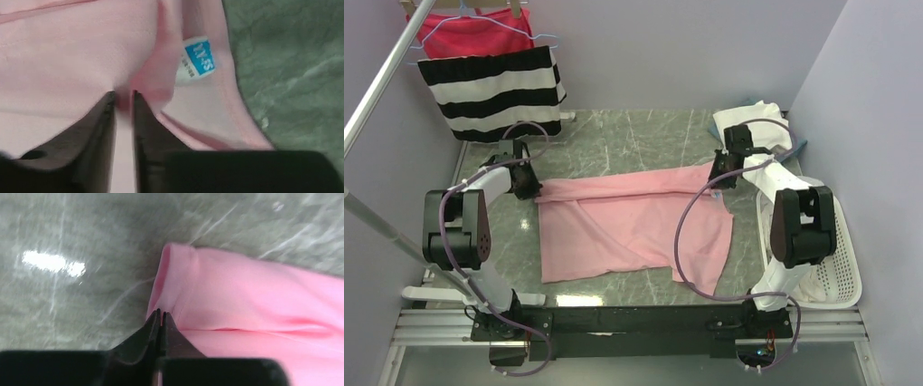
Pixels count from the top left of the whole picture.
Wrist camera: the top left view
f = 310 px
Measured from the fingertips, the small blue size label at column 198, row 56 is 5 centimeters away.
